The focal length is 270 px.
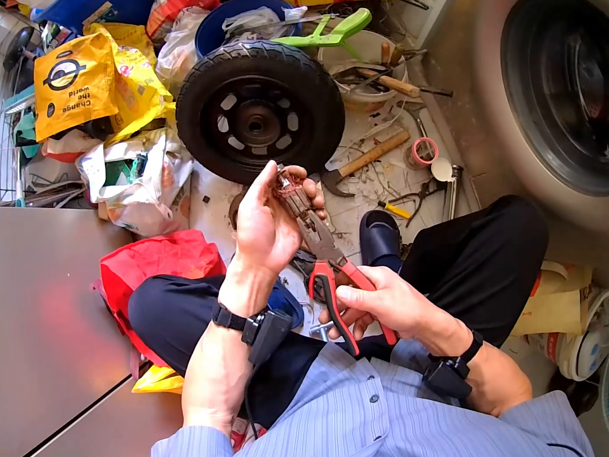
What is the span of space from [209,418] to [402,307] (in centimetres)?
27.8

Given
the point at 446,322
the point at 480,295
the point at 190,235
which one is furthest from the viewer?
the point at 190,235

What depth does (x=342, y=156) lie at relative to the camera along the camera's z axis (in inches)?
30.03

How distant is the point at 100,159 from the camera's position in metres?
0.580

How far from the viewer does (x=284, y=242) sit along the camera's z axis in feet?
1.092

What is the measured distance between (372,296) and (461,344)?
0.143 m

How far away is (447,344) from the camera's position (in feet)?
0.939

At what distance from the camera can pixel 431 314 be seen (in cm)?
28.6

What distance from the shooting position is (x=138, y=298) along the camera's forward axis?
0.341m

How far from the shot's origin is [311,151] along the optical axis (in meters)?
0.647

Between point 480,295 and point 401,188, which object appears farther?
point 401,188

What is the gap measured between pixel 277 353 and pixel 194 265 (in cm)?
37.1

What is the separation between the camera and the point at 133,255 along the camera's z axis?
49.4 centimetres

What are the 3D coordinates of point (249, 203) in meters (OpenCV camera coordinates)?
(-0.062, -0.028, 0.302)

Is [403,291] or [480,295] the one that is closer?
[403,291]

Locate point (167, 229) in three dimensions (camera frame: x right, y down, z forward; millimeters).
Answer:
(-392, 0, 712)

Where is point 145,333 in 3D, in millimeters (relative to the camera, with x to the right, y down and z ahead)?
(-231, 151, 325)

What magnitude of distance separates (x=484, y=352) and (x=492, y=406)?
9.9 cm

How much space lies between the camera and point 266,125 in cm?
59.3

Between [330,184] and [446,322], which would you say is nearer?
[446,322]

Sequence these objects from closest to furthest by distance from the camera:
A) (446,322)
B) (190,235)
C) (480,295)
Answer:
(446,322) → (480,295) → (190,235)

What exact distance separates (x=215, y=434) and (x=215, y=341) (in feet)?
0.396

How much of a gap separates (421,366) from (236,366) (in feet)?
0.923
